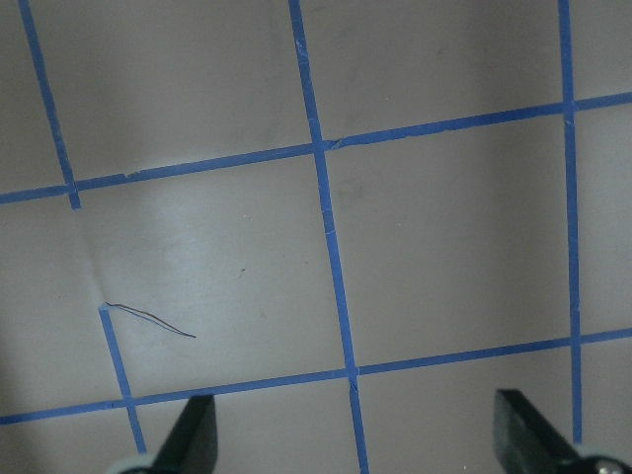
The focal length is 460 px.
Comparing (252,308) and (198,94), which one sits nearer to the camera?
(198,94)

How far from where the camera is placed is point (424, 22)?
415 millimetres

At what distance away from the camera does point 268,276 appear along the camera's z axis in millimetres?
471

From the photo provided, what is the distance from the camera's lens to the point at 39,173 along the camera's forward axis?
0.45 m

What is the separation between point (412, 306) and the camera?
0.48 meters

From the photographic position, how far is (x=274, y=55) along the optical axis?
1.384 feet

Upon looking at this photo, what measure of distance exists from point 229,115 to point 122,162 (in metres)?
0.11

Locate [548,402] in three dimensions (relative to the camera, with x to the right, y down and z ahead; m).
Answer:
(0.252, 0.181, 0.501)

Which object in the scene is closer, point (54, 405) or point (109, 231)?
point (109, 231)

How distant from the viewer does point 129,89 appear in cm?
42.9

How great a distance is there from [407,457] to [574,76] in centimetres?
43.2

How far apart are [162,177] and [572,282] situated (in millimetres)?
426

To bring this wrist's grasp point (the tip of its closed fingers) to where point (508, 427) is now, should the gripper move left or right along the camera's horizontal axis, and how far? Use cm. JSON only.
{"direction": "right", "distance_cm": 4.4}

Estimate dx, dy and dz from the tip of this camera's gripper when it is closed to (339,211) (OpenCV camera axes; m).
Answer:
(0.009, -0.083, 0.295)

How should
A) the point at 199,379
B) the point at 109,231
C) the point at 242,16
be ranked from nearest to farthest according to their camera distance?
the point at 242,16 → the point at 109,231 → the point at 199,379

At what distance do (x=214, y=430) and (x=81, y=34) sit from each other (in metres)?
0.41

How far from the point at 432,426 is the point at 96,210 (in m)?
0.42

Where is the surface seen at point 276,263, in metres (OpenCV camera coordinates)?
(-0.042, 0.027, 0.467)

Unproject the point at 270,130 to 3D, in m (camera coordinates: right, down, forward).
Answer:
(-0.046, -0.101, 0.437)

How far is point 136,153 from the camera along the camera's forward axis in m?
0.44

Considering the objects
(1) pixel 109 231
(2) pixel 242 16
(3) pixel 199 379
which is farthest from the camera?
(3) pixel 199 379

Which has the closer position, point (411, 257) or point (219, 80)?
point (219, 80)

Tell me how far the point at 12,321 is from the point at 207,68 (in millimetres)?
335

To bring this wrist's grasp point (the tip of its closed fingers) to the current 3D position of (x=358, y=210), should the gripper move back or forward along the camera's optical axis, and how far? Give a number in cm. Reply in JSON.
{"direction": "forward", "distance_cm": 29.4}

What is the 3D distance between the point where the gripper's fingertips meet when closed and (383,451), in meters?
0.41

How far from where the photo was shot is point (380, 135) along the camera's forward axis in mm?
438

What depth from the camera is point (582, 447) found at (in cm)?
51.4
